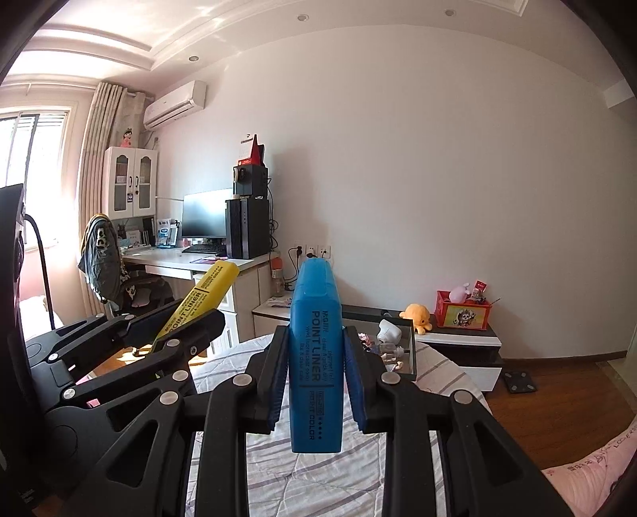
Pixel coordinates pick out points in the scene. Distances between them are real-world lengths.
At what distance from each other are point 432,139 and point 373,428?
5.403 feet

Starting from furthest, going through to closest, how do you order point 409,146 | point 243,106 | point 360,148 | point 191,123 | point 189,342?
point 191,123, point 243,106, point 360,148, point 409,146, point 189,342

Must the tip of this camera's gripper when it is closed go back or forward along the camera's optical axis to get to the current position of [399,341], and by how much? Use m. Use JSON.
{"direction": "forward", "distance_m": 0.423}

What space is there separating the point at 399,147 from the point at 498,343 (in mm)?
1300

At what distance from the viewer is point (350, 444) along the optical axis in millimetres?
280

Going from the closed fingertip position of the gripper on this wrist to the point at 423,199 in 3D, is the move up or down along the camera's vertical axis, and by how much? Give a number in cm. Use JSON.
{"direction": "up", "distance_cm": 48.6}

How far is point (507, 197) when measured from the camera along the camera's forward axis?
1.152 meters

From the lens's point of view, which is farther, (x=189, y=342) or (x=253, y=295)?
(x=253, y=295)

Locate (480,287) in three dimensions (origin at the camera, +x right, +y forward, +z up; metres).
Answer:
(1.052, 1.295, -0.097)

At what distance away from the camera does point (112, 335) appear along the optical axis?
0.363 ft

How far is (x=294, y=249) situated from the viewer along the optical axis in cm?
166.8

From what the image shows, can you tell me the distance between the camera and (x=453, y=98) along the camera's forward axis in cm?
111.9

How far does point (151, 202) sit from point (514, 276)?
3169 mm

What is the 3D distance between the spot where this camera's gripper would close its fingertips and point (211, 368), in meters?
0.403

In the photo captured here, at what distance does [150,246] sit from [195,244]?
644 mm

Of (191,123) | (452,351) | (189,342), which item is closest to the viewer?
(189,342)

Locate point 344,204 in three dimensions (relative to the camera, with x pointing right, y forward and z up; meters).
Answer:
(0.197, 1.510, 0.433)

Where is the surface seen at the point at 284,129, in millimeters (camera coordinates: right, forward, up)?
(-210, 1527, 1021)

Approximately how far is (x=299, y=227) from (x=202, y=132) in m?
1.287

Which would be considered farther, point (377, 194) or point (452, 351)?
point (377, 194)

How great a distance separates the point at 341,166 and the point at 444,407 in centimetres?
158.5

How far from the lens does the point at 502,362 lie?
3.341 feet

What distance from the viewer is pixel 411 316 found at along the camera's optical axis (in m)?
1.238

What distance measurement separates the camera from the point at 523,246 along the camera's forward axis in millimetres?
1170

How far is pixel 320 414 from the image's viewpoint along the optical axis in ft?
0.305

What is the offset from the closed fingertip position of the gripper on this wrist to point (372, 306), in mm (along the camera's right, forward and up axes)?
(388, 1454, -191)

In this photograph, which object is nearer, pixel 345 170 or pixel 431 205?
pixel 431 205
